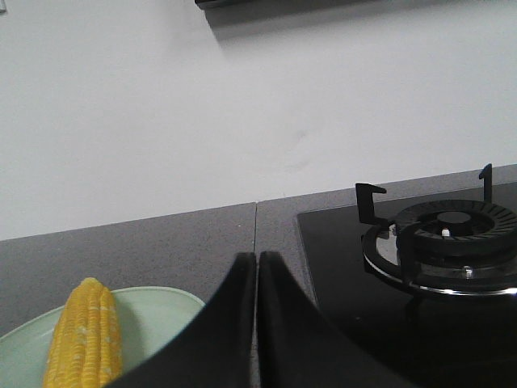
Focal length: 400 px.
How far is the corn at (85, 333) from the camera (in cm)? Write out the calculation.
Physical size ≈ 4.6 cm
Opposite edges: (53, 333), (119, 333)
Apparent size = 119 − 53 = 66 px
Distance from the camera = focal length × physical size ÷ apparent size = 400 × 4.6 ÷ 66 = 27.9 cm
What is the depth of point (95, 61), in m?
0.627
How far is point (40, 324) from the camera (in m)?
0.361
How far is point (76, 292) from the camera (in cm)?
34.2
